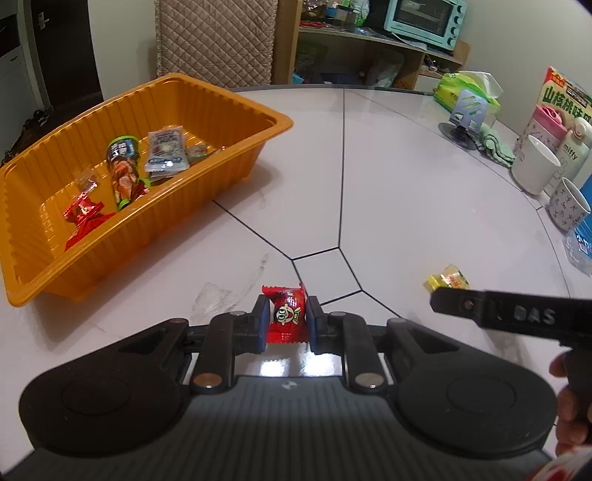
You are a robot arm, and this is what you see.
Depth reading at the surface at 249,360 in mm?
About 172 mm.
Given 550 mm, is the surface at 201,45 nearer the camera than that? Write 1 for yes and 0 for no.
0
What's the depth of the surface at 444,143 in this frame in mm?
About 404 mm.
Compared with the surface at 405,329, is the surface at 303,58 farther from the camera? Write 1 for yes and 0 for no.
1
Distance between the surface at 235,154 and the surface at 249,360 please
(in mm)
About 151 mm.
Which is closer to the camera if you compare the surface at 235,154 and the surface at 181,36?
The surface at 235,154.
